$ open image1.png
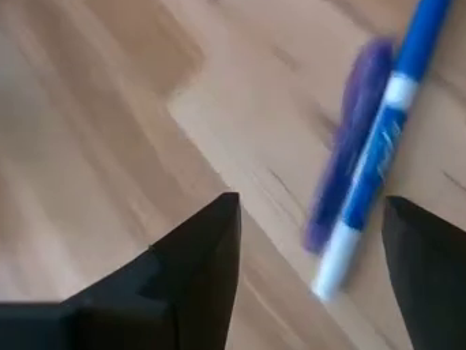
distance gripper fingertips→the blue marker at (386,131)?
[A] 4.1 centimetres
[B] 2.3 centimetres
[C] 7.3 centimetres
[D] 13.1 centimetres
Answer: C
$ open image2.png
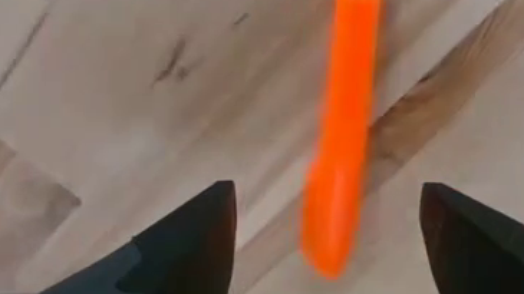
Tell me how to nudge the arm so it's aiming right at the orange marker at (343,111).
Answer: 0.2 centimetres to the right / 1.8 centimetres up
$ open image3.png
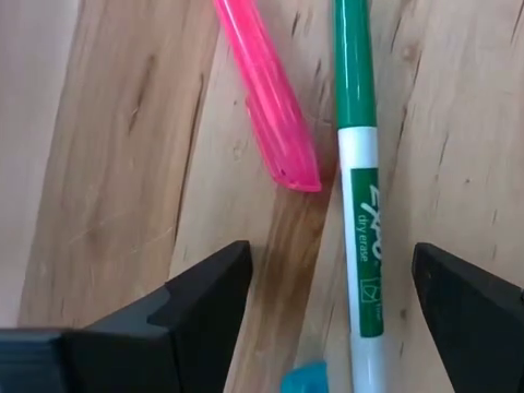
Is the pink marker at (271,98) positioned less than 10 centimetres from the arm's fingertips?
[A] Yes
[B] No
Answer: A
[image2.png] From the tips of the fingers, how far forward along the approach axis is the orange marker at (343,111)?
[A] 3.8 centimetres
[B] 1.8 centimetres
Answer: B
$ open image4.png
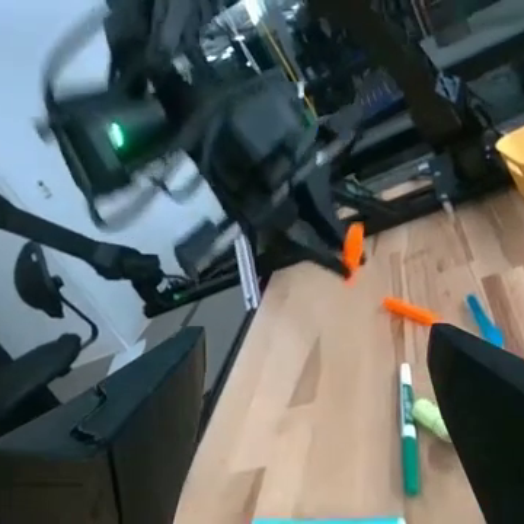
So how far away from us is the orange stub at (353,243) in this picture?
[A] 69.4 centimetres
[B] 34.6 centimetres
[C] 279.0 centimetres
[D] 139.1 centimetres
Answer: B
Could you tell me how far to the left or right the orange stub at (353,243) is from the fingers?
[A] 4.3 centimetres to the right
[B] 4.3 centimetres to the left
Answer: A
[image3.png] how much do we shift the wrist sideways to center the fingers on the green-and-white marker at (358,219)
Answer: 0.5 centimetres to the right
